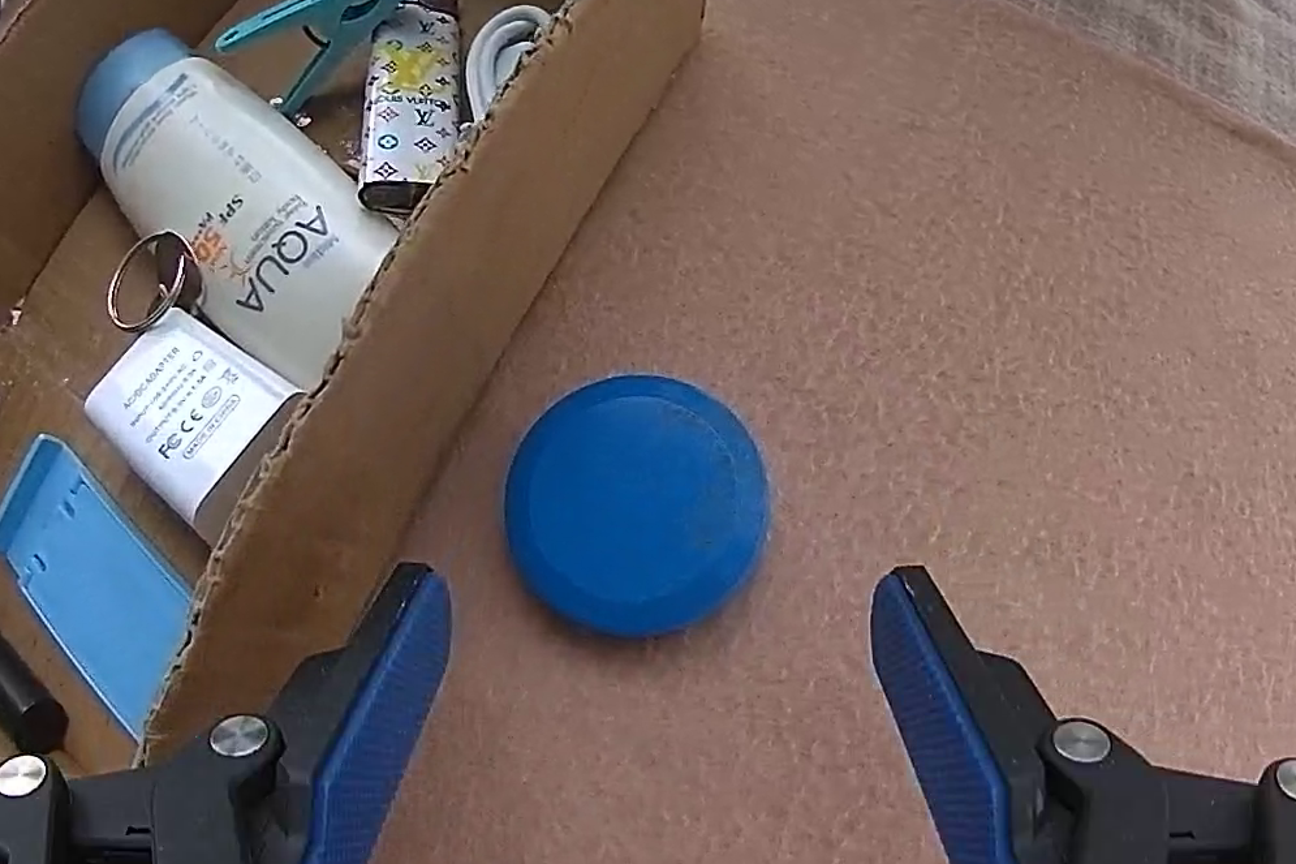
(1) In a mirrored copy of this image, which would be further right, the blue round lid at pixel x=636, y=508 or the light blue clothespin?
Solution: the light blue clothespin
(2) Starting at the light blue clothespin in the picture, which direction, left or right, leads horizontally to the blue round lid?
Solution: right
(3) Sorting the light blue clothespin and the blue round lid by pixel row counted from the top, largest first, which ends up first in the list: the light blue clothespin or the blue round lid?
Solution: the blue round lid
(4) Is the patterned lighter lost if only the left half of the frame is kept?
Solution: no
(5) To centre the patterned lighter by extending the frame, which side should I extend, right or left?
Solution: left
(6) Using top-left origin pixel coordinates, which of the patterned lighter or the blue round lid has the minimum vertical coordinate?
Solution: the patterned lighter
